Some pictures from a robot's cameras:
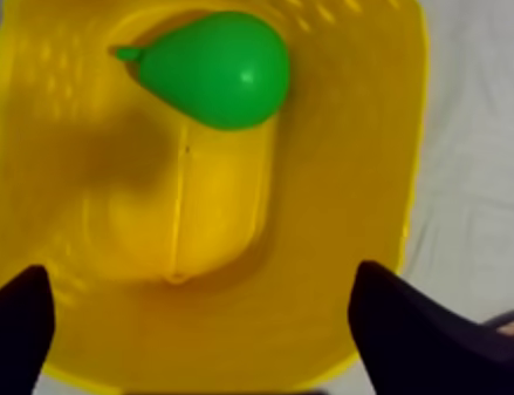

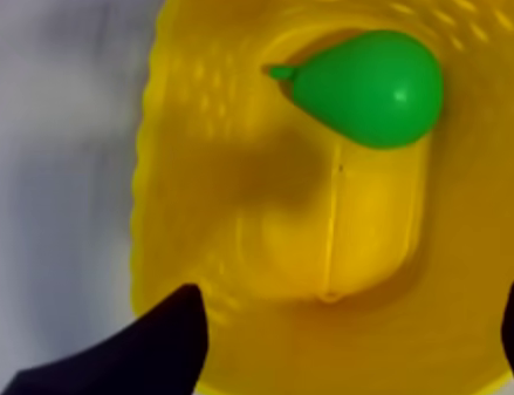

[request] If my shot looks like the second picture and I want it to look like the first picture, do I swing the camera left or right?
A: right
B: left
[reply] A
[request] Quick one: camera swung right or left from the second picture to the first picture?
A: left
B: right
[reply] B
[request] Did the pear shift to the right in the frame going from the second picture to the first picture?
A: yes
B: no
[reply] B
